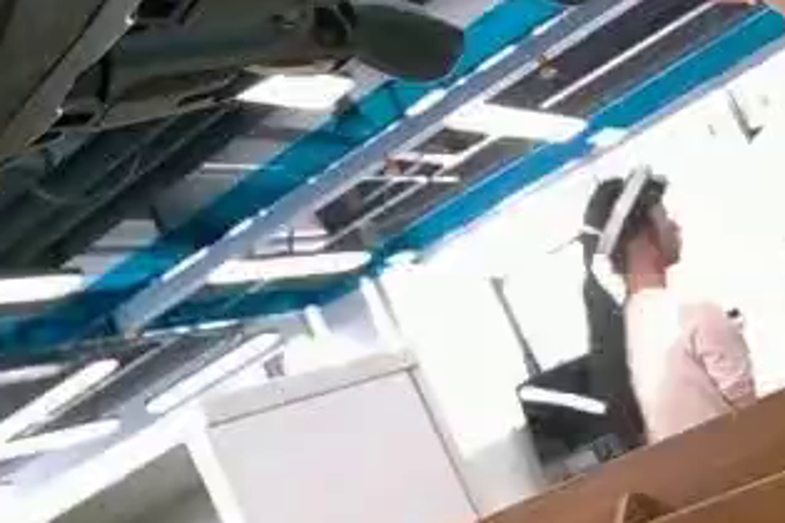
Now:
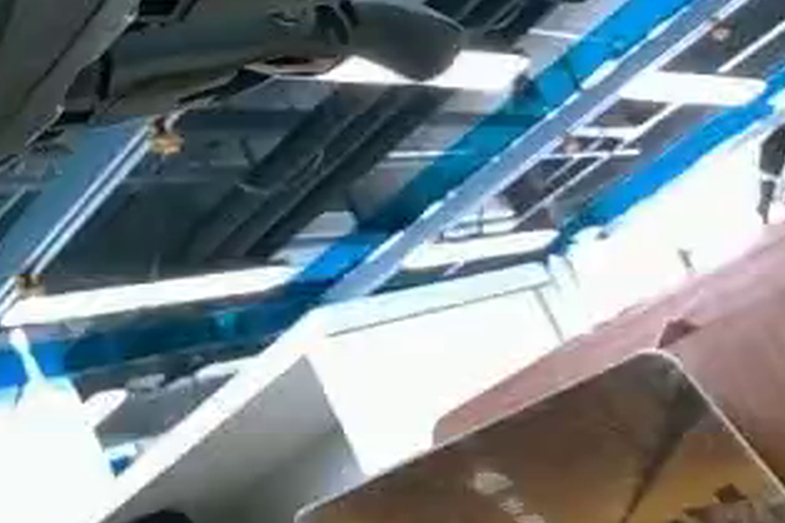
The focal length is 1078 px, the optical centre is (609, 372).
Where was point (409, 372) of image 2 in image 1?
[295, 463]
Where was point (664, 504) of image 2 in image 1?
out of view
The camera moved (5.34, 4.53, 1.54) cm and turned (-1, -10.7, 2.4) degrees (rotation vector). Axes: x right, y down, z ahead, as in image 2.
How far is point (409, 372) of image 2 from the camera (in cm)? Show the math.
Match in image 1: (295, 463)
Lens distortion: small
Corrected for the turn = (295, 463) rotated by (1, 10.7, -2.4) degrees = (508, 450)
Shift in x = 508 − 409 = 99 px
Pixels from centre = 508 − 609 = -101 px
Depth = (focal length × move right − pixels from centre × move ahead) / shift = (1078 × 5.34 − (-101) × 1.54) / 99 = (5756.52 − (-155.54)) / 99 = 5912.06 / 99 = 59.7 cm
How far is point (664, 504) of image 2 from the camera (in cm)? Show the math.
Match in image 1: out of view, so can't triangulate
Estimated depth ≈ 12.4 cm
